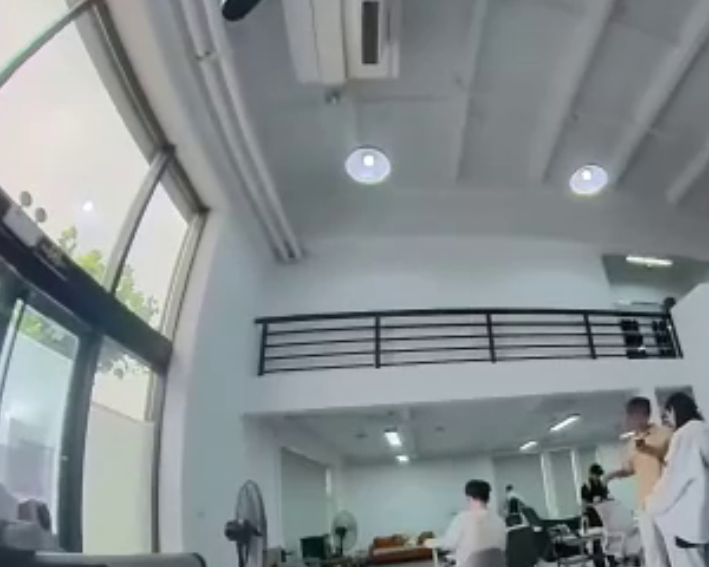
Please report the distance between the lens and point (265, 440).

518 centimeters

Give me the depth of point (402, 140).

581 centimeters

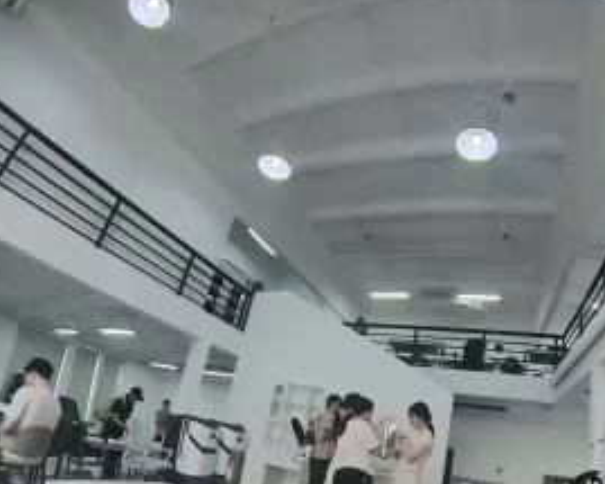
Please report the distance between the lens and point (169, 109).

596 centimeters

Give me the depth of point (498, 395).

508 centimeters

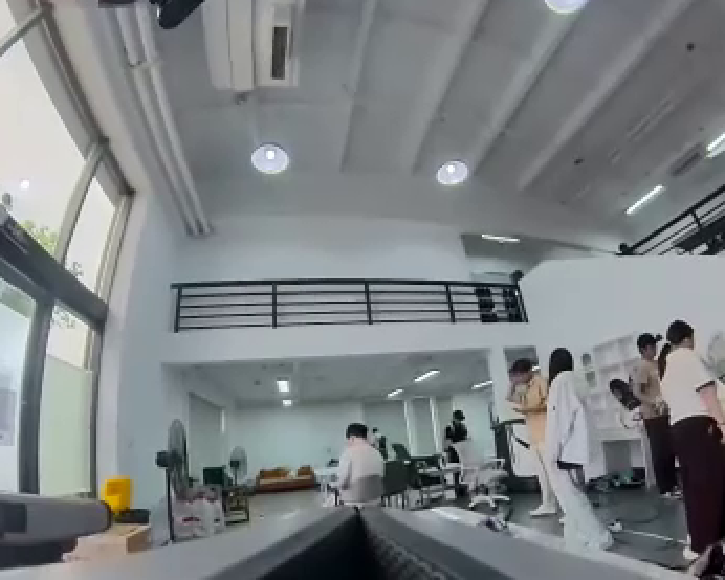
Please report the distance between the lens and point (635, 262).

360 centimeters

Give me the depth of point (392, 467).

332 centimeters

